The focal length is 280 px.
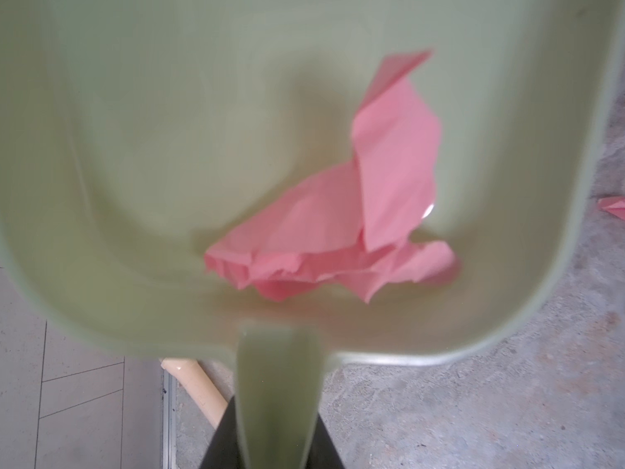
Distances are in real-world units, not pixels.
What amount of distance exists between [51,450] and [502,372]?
532mm

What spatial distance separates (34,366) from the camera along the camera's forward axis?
10.07 inches

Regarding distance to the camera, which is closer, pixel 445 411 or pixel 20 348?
pixel 20 348

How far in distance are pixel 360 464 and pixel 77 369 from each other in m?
0.38

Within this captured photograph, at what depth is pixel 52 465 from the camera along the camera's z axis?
254mm

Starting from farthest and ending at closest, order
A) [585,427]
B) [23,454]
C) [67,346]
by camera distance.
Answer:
[585,427]
[67,346]
[23,454]

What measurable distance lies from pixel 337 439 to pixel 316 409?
36.4 cm

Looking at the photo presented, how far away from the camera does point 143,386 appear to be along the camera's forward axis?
39.9 cm

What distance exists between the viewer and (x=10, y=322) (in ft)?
0.77

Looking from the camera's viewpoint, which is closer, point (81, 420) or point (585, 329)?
point (81, 420)

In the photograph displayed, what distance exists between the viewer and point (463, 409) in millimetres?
360

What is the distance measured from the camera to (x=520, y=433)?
0.35 metres

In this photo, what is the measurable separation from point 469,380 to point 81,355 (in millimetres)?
490

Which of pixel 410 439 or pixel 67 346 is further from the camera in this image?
pixel 410 439

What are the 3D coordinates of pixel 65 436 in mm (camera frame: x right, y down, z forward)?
(-295, 226, 275)

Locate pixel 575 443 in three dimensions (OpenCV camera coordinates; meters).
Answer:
(0.281, 0.212, 0.343)

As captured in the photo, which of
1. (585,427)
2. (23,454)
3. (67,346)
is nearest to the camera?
(23,454)

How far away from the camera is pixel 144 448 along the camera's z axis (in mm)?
382

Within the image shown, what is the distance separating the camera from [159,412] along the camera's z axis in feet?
1.39

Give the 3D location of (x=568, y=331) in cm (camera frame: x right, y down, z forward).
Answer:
(28.5, 10.5, 36.6)

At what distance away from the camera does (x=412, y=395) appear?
1.210ft

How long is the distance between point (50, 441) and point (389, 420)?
1.337ft

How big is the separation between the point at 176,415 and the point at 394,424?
0.32 meters
